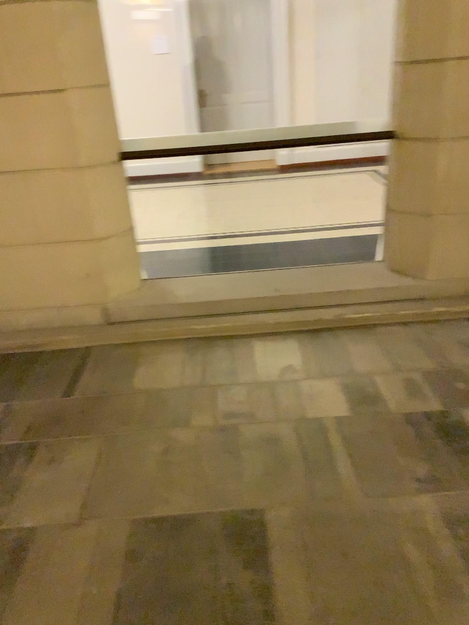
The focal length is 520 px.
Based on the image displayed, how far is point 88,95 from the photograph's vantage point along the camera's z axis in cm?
268

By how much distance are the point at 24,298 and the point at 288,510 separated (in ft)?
6.92

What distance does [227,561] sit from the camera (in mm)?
1580

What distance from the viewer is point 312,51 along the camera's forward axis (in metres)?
2.85

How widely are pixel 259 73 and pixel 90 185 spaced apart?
3.69 feet

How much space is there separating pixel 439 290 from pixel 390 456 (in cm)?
135

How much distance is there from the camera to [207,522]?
1722mm

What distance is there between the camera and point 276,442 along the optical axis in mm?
2064

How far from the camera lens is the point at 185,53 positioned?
9.34ft

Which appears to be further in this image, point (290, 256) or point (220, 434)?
point (290, 256)

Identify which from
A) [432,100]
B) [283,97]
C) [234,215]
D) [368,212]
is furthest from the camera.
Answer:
[234,215]

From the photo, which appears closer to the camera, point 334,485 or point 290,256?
point 334,485

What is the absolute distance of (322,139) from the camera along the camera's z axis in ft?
9.66

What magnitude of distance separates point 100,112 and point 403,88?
162cm

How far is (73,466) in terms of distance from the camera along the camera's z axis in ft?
6.61

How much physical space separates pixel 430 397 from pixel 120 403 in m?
1.38

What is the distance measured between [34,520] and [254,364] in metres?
1.23

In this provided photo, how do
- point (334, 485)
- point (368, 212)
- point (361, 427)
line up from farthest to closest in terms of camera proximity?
1. point (368, 212)
2. point (361, 427)
3. point (334, 485)

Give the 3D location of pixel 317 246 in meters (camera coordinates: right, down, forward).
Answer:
(0.68, -0.47, 4.18)

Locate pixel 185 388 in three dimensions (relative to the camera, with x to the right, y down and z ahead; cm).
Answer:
(-23, 39, 246)

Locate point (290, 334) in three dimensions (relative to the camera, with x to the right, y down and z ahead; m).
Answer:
(0.32, 0.16, 2.87)

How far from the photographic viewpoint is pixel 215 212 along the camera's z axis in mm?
4871
